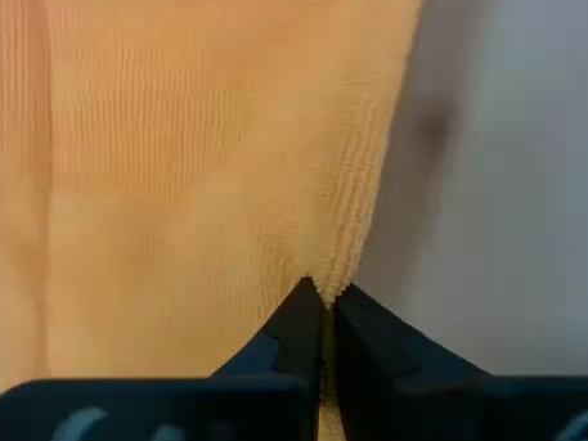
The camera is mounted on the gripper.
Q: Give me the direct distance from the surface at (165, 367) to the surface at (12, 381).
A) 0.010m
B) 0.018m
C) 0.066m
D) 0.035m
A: C
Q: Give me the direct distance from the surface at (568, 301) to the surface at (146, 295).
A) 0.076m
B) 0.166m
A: B
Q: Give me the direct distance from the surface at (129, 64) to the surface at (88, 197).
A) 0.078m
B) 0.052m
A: B
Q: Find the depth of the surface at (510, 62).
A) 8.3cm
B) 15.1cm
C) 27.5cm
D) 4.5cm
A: B
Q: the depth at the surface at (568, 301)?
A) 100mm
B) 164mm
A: B
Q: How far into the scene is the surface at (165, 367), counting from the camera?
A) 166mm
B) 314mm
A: A
